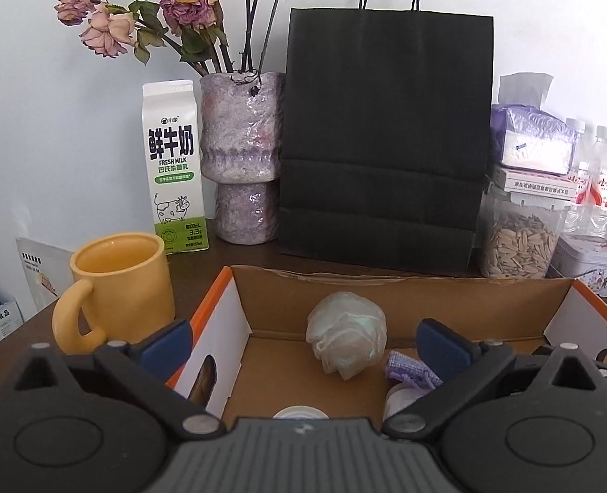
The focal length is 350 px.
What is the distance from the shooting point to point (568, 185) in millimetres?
306

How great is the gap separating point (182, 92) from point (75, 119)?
0.435 m

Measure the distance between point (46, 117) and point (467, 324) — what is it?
3.133 ft

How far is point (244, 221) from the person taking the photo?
1.593 ft

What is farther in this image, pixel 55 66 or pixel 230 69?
pixel 55 66

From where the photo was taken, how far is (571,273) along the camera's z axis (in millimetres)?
358

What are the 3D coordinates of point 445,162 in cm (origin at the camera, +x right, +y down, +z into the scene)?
(16.5, -9.6, 37.6)

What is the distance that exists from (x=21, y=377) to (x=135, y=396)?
34mm

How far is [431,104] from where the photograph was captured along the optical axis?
1.179 feet

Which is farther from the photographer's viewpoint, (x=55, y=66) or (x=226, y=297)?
(x=55, y=66)

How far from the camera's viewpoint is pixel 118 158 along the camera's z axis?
2.092ft

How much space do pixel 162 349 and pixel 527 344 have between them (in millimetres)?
323

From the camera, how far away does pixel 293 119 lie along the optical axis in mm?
414

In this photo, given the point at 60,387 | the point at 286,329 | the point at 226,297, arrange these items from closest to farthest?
the point at 60,387
the point at 226,297
the point at 286,329

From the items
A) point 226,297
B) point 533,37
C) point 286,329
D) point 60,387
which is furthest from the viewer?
point 533,37

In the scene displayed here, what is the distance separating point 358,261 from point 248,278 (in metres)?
0.205

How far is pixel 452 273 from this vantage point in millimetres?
421

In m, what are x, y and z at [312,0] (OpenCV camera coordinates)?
(0.013, -0.368, 0.435)

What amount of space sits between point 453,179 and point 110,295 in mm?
375

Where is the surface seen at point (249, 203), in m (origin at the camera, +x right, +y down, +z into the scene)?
(-0.074, -0.059, 0.477)

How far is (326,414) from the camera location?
229 mm

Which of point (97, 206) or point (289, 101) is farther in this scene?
point (97, 206)

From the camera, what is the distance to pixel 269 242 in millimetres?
509
